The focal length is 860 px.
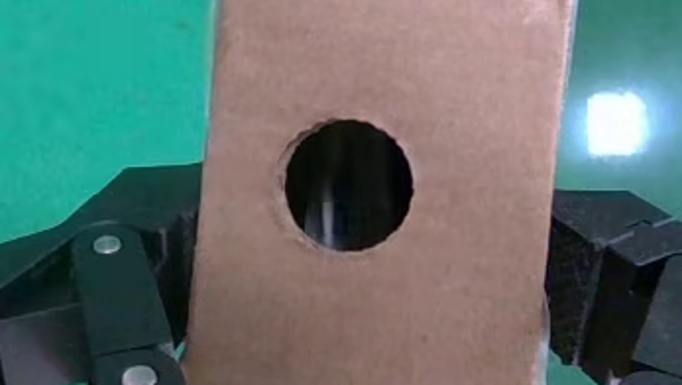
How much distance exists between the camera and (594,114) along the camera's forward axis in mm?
724

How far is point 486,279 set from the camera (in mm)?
123

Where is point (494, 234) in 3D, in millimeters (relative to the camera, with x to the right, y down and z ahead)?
(21, 6, 122)

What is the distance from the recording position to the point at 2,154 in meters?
0.539

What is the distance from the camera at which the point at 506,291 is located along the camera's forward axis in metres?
0.124

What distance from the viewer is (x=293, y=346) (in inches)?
4.92

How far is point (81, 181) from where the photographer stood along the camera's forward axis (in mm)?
558

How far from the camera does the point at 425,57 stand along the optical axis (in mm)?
119

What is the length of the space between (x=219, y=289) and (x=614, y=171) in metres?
0.653

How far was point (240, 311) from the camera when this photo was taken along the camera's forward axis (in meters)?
0.125

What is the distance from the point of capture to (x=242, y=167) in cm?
12.2

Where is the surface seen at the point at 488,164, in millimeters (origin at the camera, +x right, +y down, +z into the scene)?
(20, -4, 121)

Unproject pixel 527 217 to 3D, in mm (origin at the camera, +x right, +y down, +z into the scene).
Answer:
(26, 3, 122)
